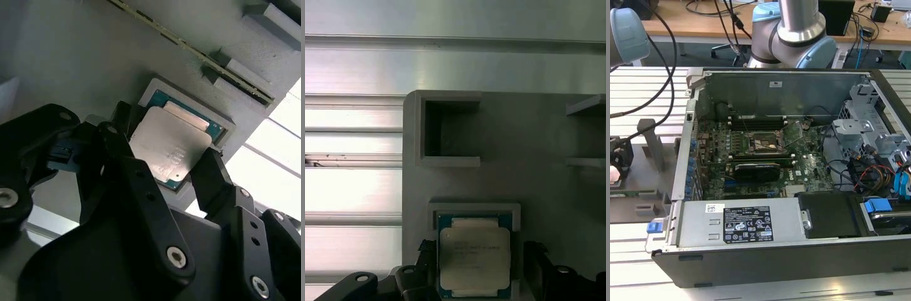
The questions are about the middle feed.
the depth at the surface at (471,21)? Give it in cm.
Approximately 16.8 cm.
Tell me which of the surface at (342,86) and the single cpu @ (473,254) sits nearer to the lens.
The single cpu @ (473,254).
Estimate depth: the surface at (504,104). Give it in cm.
Approximately 16.1 cm.
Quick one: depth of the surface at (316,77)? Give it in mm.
Approximately 170 mm.
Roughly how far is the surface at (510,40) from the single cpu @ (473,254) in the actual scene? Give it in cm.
Approximately 14.1 cm.
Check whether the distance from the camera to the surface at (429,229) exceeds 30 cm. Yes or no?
No.
